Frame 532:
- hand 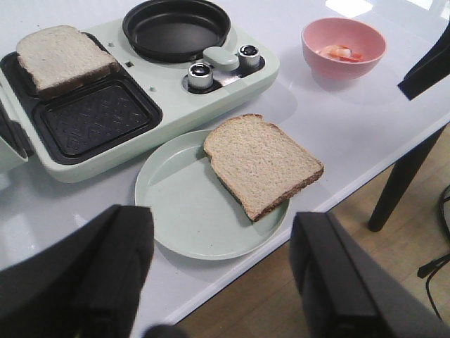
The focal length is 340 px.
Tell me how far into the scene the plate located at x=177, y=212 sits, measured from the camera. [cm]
approximately 40.7 centimetres
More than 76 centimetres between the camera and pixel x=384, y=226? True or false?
true
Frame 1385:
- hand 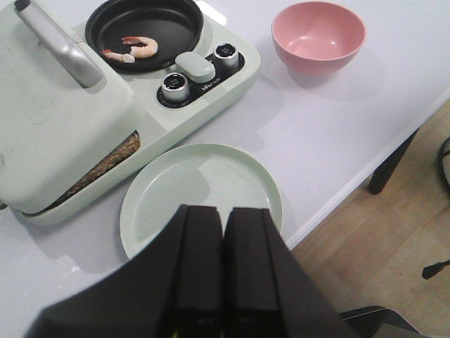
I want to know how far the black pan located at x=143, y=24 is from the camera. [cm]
approximately 52.6 centimetres
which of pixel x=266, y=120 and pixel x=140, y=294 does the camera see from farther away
pixel x=266, y=120
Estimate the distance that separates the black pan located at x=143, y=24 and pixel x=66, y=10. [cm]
approximately 21.8 centimetres
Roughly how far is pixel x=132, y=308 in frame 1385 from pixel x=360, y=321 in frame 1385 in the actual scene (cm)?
approximately 105.6 centimetres
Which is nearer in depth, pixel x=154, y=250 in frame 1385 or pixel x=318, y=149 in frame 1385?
pixel x=154, y=250 in frame 1385
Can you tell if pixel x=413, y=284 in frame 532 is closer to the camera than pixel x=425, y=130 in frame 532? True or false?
false
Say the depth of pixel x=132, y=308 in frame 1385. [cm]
approximately 6.4 centimetres
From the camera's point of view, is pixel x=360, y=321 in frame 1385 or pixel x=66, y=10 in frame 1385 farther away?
pixel x=360, y=321 in frame 1385
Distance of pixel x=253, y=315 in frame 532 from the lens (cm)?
approximately 108.1 centimetres
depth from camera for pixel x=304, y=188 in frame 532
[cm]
approximately 44.4 centimetres
